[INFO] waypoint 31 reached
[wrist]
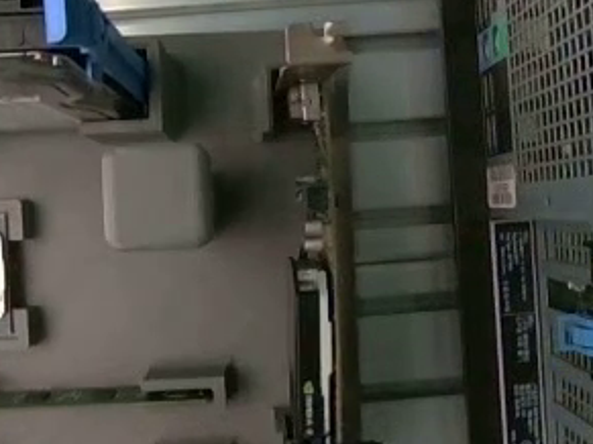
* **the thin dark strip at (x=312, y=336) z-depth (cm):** 28.5
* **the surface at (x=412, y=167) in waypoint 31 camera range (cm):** 36.7
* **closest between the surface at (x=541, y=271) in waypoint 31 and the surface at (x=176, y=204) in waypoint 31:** surface at (x=176, y=204) in waypoint 31
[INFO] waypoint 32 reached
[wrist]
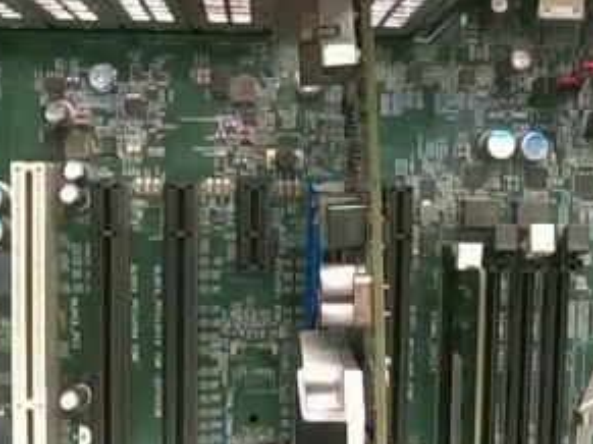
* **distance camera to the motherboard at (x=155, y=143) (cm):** 23.2
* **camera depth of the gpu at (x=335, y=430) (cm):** 13.4
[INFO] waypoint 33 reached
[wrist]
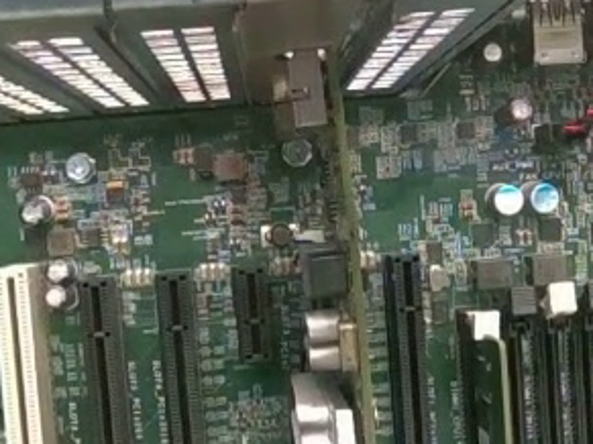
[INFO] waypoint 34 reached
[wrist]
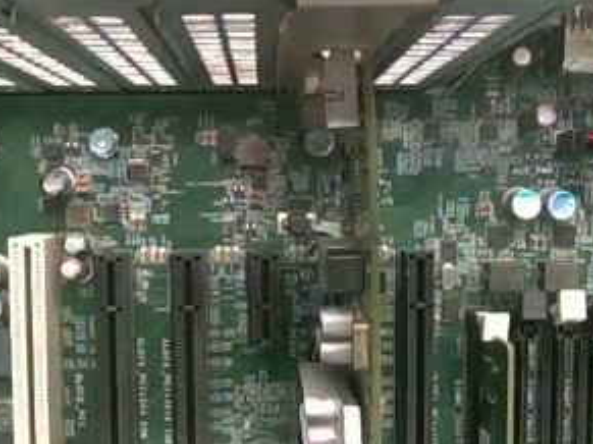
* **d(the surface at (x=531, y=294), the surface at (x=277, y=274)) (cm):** 6.7
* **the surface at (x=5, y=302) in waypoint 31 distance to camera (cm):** 34.2
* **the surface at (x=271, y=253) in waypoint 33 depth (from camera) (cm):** 22.0
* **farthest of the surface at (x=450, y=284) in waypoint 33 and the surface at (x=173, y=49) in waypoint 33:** surface at (x=450, y=284) in waypoint 33
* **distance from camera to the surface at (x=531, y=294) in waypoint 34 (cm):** 20.8
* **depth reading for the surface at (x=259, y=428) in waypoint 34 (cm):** 22.3
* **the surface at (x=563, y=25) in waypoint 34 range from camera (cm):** 21.0
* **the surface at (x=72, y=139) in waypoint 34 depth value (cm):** 21.8
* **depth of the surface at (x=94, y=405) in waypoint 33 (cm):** 21.6
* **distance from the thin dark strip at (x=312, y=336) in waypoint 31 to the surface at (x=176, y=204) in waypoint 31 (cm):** 8.9
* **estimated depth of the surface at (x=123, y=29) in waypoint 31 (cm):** 36.4
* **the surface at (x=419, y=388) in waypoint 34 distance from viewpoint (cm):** 21.9
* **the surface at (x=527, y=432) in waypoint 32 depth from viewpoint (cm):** 23.8
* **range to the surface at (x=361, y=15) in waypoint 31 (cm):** 36.5
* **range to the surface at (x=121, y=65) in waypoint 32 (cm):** 23.1
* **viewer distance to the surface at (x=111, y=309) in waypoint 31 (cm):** 35.9
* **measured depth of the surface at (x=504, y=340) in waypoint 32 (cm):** 23.7
